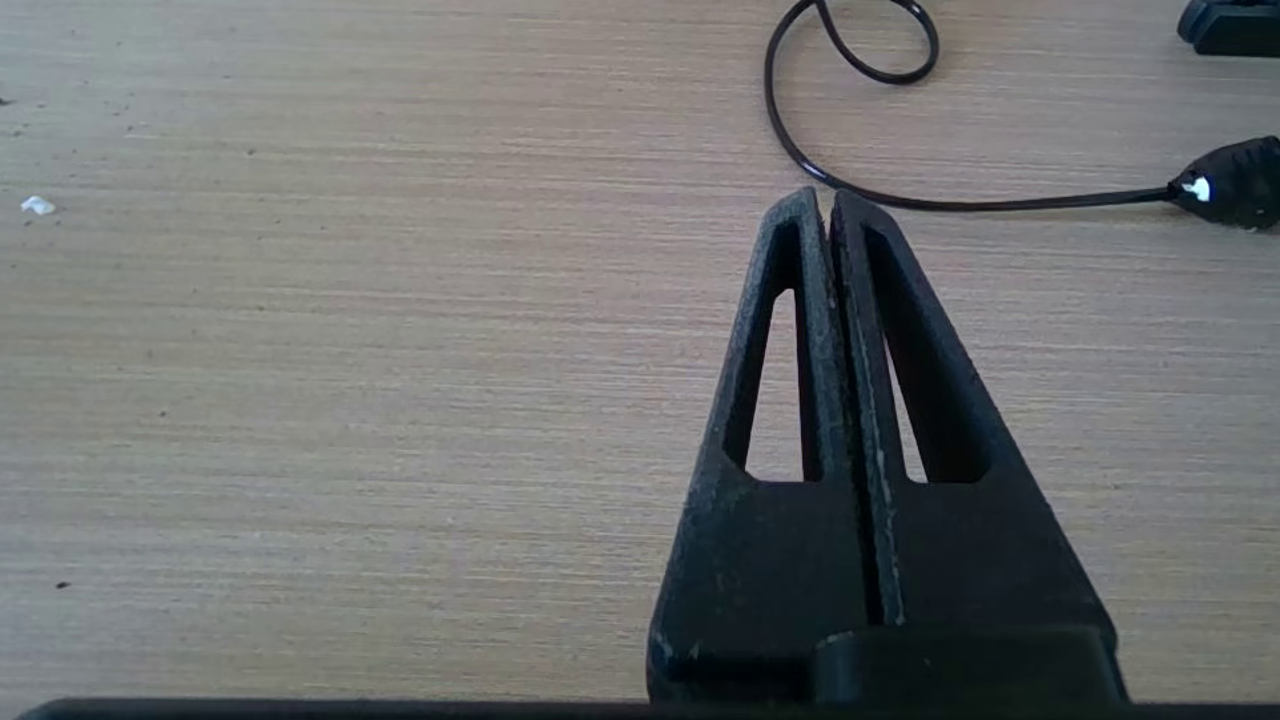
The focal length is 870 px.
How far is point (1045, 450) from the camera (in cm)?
25.7
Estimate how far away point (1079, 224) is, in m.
0.310
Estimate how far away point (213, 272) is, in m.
0.286
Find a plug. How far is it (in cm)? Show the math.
Position in the image: (1244, 186)
Edge pixels: (1235, 144), (1263, 227)
Size in pixels = sqrt((1263 - 1235)^2 + (227 - 144)^2) = 88 px
Real size ≈ 3.1 cm
Distance = focal length * real size / size in pixels = 870 * 3.1 / 88 = 30.6 cm
